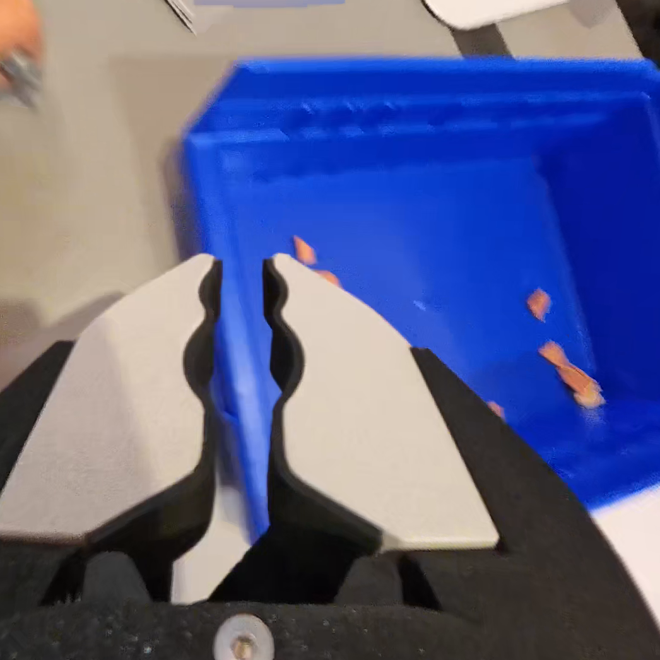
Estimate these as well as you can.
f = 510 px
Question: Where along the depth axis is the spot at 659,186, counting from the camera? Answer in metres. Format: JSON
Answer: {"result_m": 0.35}

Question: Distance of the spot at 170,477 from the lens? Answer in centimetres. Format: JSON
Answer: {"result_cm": 7}

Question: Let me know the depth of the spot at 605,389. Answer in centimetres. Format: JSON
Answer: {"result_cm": 40}

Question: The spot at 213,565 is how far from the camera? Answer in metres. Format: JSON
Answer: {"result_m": 0.27}

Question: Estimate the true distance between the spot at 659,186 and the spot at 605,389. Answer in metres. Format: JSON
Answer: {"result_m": 0.14}

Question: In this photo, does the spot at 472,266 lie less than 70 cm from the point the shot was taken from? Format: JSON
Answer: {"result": true}

